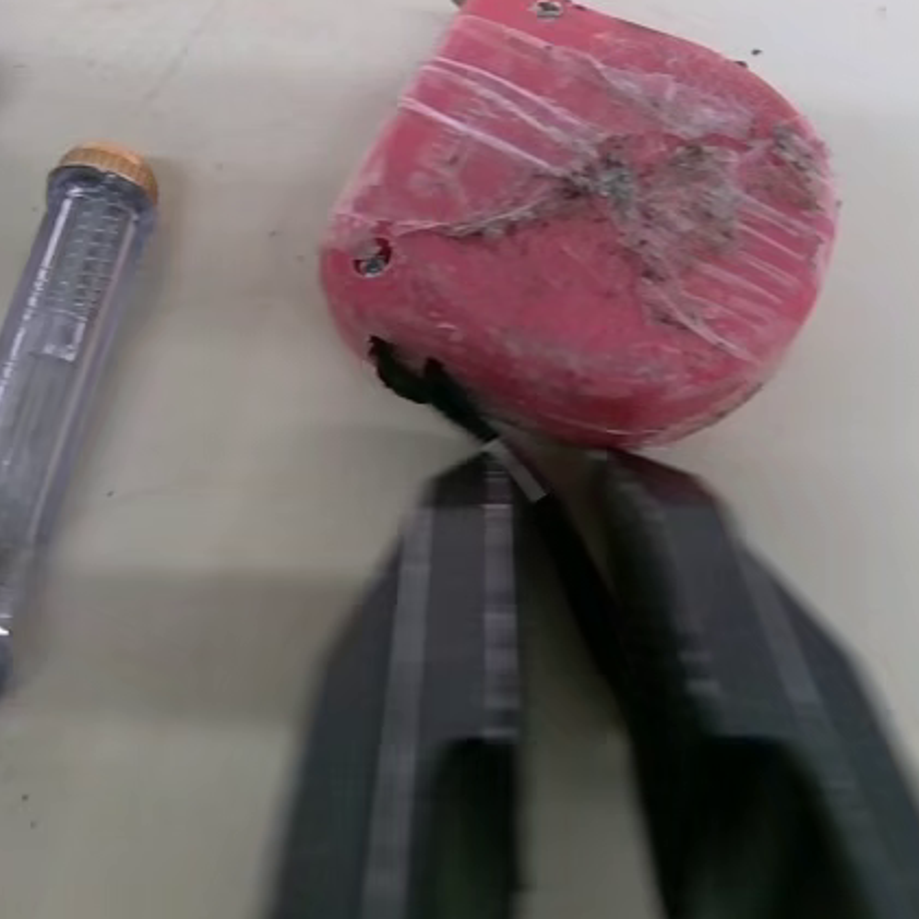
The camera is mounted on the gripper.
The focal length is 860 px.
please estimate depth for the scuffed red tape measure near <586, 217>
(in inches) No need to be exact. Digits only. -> 4
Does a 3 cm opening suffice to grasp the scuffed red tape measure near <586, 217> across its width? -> No
